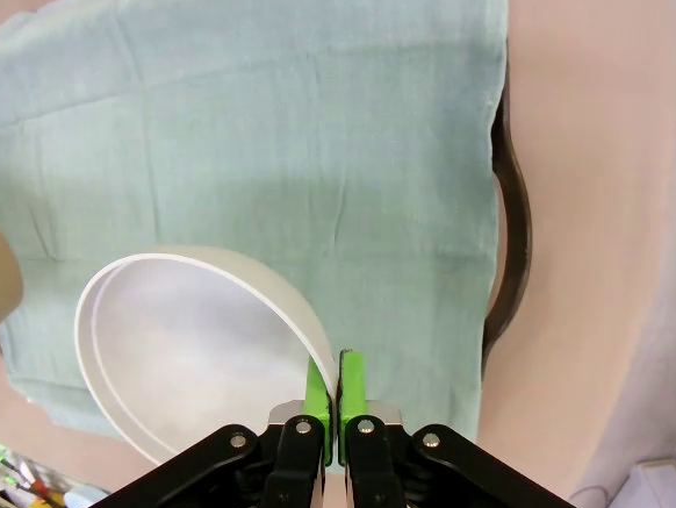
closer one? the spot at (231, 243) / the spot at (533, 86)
the spot at (533, 86)
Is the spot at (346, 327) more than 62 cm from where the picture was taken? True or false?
false
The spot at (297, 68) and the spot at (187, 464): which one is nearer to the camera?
the spot at (187, 464)
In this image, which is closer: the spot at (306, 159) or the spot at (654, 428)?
the spot at (306, 159)
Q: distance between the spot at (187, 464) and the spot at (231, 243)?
about 16.1 cm
